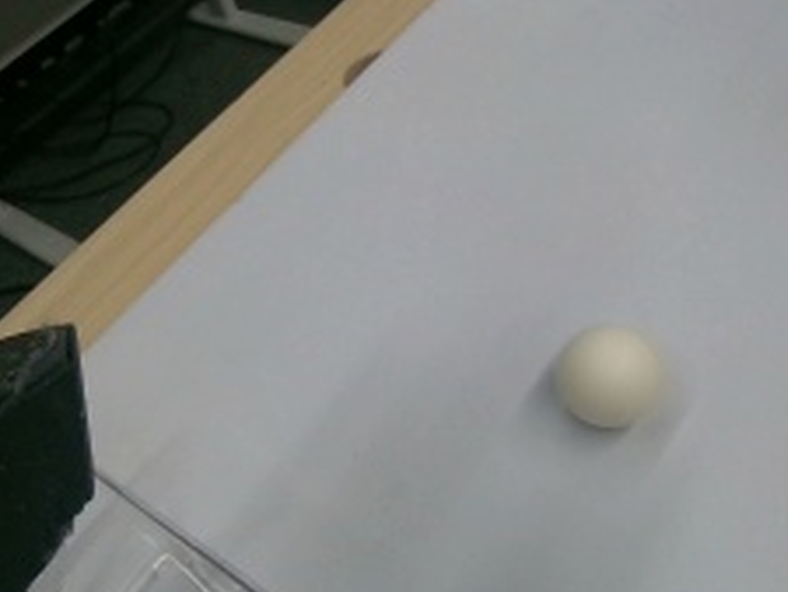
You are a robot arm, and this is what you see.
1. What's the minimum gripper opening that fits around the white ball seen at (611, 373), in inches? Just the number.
1.6
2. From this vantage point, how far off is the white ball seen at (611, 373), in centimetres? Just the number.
28.3
